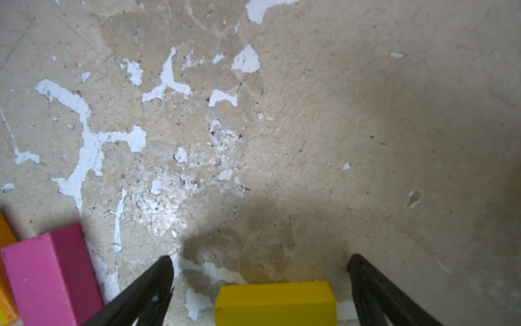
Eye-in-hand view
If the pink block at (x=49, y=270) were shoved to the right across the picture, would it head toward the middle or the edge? the middle
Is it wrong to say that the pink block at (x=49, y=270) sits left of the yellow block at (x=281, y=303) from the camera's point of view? no
